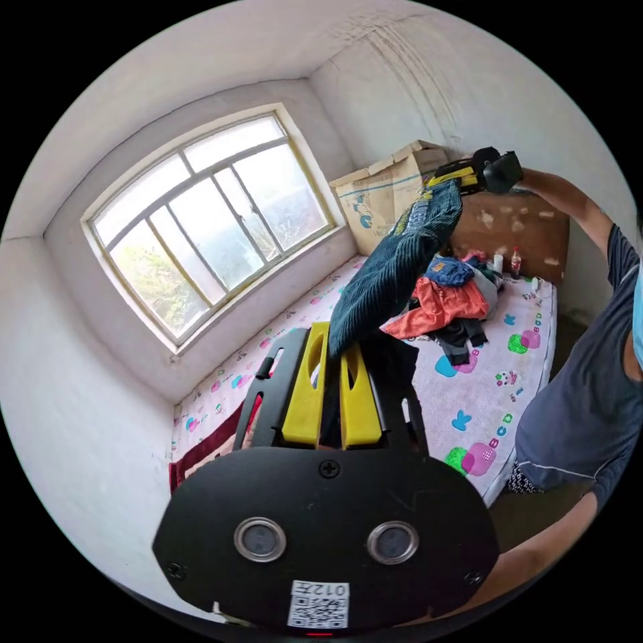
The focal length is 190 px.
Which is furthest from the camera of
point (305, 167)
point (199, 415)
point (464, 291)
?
point (305, 167)

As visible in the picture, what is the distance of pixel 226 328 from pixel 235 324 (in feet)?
0.43

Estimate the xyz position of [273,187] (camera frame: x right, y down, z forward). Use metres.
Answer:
(-0.690, -1.922, 2.136)

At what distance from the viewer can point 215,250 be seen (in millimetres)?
2044

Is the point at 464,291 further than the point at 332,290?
No

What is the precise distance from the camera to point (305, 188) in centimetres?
235.9

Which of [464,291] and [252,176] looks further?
[252,176]

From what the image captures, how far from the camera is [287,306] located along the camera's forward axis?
2605 millimetres

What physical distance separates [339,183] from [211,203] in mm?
1647

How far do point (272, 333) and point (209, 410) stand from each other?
116.1 cm

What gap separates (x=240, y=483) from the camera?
41 millimetres

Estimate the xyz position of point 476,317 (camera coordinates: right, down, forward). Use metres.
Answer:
(1.050, -0.061, 1.041)

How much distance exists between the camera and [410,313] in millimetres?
1311

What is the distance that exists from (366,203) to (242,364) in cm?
242.1

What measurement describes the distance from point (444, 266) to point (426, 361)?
2.529 ft

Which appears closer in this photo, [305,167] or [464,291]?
[464,291]

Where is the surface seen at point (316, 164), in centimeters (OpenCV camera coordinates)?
(-9.8, -223.1, 203.0)

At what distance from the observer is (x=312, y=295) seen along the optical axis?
8.462 feet

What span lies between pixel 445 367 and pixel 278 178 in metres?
2.91

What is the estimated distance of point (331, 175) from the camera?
2.16 metres

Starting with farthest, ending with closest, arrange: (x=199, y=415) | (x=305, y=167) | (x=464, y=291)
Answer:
(x=305, y=167) → (x=199, y=415) → (x=464, y=291)

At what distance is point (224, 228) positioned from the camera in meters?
2.00

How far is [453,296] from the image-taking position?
1.17 meters
